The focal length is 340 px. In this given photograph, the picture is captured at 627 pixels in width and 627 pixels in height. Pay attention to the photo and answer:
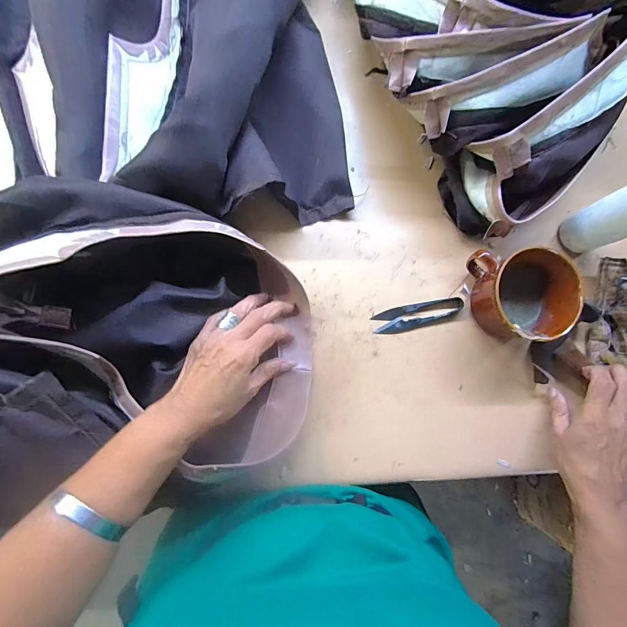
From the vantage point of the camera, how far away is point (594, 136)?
1.039ft

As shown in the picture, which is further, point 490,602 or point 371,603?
point 490,602

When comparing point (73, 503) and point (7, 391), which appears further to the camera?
point (7, 391)

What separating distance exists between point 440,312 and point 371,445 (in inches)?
6.25

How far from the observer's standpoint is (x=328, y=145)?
361mm

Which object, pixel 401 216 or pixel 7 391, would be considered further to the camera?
pixel 401 216

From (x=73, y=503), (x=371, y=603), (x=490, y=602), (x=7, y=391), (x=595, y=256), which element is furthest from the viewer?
(x=490, y=602)

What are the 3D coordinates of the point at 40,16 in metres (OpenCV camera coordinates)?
(-0.213, -0.232, 0.302)

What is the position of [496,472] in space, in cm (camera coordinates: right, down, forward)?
(20.0, 17.3, 34.0)

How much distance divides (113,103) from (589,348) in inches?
20.84

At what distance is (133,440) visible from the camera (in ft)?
0.856

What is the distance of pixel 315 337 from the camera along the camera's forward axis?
13.93 inches

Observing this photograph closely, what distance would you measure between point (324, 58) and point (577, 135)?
0.268 m

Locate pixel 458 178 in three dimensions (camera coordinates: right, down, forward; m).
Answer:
(0.154, -0.140, 0.352)

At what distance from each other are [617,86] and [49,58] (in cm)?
48.0

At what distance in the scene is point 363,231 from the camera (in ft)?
1.211

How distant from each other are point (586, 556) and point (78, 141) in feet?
1.837

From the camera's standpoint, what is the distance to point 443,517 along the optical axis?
1033 mm

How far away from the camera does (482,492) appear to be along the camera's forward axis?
1.082 m

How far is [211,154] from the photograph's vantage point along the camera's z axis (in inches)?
11.83

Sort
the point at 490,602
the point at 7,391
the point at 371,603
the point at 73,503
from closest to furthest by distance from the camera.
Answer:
the point at 371,603 < the point at 73,503 < the point at 7,391 < the point at 490,602

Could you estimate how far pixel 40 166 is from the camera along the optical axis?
34.4 cm

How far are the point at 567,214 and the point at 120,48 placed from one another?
47.5 cm
